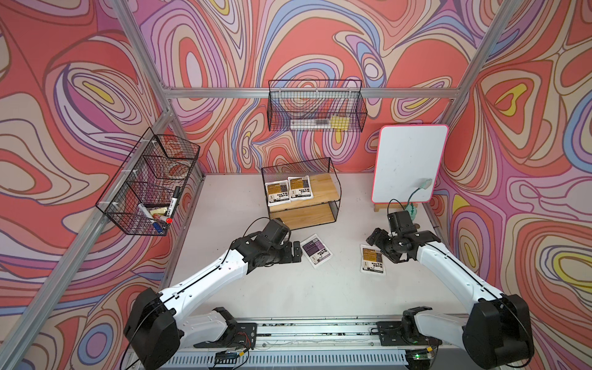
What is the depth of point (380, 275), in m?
0.88
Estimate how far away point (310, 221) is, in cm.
102.3
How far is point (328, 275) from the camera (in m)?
0.88
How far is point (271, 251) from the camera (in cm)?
64.4
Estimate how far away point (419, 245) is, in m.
0.58
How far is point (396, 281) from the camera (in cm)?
86.2
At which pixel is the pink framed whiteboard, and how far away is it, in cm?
(403, 162), 96.3 cm
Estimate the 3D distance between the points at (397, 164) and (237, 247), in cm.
75.5
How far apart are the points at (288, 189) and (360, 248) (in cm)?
39.1
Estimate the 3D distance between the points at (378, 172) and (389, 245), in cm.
36.4
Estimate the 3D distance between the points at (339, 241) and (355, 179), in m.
0.43
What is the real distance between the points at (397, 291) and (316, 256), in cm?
32.7
